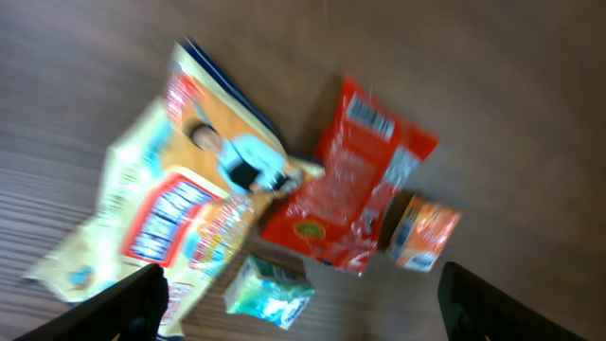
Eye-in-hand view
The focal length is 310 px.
Input: How far ahead, along the approach direction, is the red snack packet at (373,147) from the gripper fingers?
Output: 170 millimetres
Input: Is the gripper lined up with the red snack packet at (373,147) to within 50 millimetres? (Y/N)
Output: N
